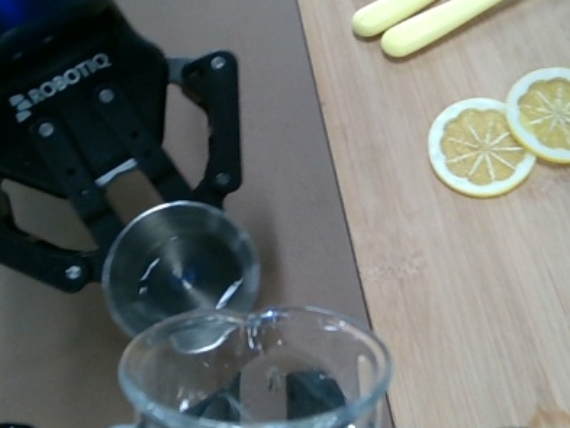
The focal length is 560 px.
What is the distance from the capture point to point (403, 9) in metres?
0.337

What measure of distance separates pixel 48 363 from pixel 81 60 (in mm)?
215

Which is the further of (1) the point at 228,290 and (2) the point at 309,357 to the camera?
(1) the point at 228,290

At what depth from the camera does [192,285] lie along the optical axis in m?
0.201

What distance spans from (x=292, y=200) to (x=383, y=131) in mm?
69

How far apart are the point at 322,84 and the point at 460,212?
0.381 ft

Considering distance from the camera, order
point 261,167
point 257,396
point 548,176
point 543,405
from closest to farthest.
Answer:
point 257,396
point 543,405
point 548,176
point 261,167

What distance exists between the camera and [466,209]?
293 millimetres

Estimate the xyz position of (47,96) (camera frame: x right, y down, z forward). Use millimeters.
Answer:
(-85, -42, 202)

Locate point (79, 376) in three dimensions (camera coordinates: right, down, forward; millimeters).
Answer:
(-120, 95, 337)

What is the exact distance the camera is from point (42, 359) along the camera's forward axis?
0.348 metres

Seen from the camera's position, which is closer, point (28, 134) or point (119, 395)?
point (28, 134)

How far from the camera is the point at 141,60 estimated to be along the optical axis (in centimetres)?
20.9

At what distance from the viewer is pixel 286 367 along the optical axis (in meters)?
0.146

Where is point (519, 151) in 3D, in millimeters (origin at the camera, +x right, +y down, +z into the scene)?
(126, -33, 293)

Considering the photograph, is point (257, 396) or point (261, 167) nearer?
point (257, 396)

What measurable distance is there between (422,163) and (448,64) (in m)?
0.066

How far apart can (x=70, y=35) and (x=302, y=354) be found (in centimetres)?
13.5

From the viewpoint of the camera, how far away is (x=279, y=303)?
321 mm

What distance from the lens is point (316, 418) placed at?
0.111 m

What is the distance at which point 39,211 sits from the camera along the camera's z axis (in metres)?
0.387

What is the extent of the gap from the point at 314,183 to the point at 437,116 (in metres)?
0.083

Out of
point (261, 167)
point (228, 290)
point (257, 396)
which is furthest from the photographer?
point (261, 167)
